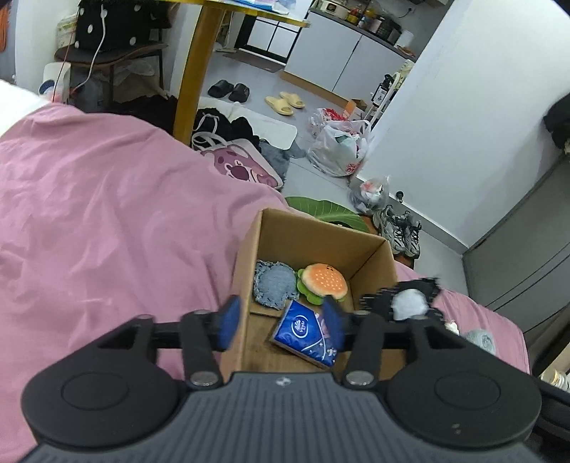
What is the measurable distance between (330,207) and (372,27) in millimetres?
1782

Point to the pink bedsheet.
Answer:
(89,214)

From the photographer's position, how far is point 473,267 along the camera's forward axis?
1.20 m

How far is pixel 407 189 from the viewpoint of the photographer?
1.20 metres

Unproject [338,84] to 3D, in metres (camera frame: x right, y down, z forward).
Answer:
(0.458, -1.245, 1.860)

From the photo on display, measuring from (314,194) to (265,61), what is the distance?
1.83 m

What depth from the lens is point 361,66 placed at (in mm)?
1682

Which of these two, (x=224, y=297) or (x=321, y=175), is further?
(x=321, y=175)

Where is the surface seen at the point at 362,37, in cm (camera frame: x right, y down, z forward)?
(61.2, -152.3, 151.7)

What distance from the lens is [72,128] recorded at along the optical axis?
0.970 ft

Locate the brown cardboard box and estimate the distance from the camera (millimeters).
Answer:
(314,232), 264 millimeters

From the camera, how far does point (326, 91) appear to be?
1920mm

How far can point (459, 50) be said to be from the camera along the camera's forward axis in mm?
678

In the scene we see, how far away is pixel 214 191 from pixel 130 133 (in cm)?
17.0

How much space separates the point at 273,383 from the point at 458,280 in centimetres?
147.8

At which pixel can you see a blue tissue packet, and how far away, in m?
(303,333), 0.238 m

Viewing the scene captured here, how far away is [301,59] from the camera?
178.8 centimetres

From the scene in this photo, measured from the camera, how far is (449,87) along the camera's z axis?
811mm

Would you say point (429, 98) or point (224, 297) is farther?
point (429, 98)

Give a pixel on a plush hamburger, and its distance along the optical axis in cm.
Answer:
(322, 281), 27.6 cm

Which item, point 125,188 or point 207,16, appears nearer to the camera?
point 125,188
